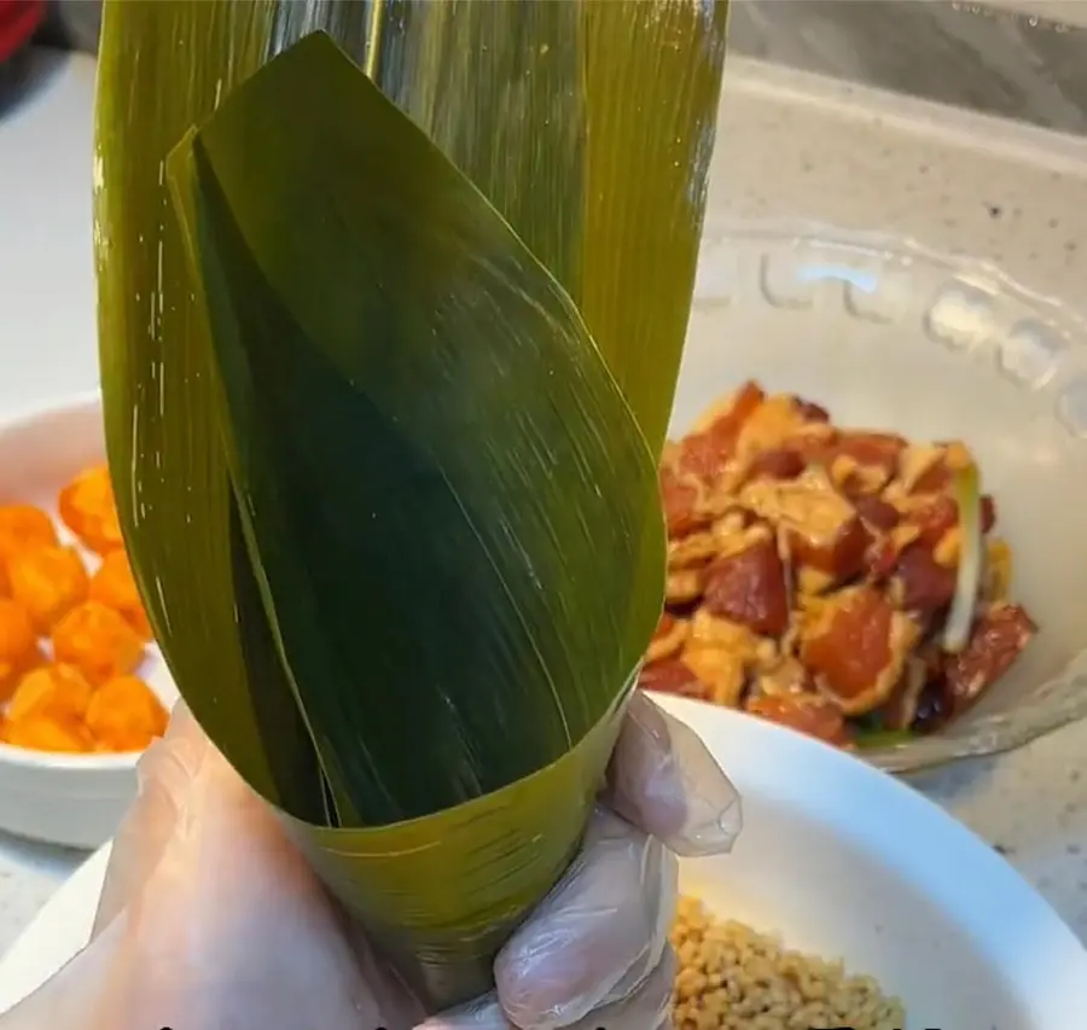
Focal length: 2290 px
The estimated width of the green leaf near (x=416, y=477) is 73 millimetres.
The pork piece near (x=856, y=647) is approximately 37 millimetres in width.
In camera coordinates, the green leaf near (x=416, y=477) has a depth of 423 millimetres.
